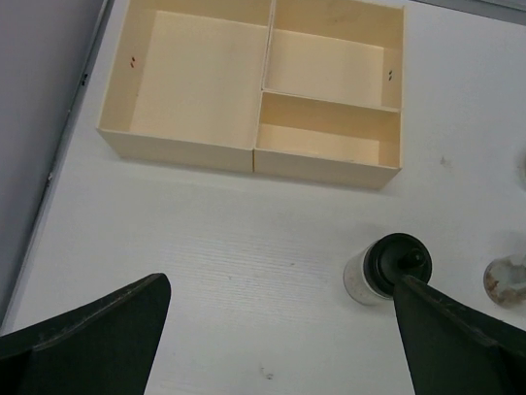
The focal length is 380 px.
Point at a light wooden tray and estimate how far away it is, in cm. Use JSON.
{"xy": [298, 95], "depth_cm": 43.5}
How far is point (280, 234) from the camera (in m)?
0.463
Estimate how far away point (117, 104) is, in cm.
43.3
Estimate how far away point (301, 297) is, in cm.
44.7
